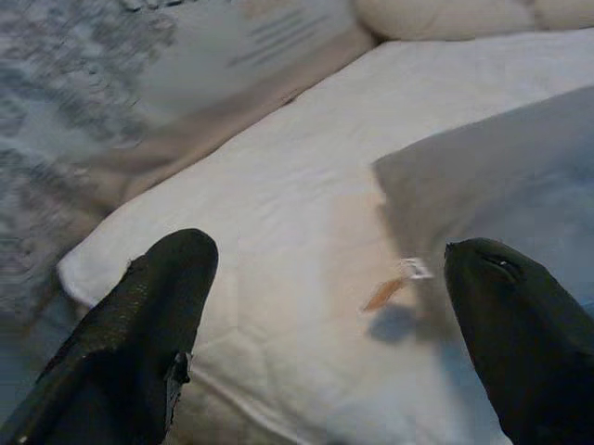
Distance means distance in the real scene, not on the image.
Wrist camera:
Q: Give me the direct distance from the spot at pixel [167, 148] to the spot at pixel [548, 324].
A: About 0.719 metres apart.
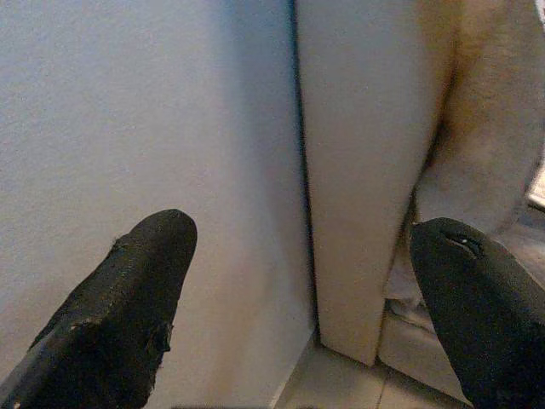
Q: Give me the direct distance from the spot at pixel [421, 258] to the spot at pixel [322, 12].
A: About 0.299 metres apart.
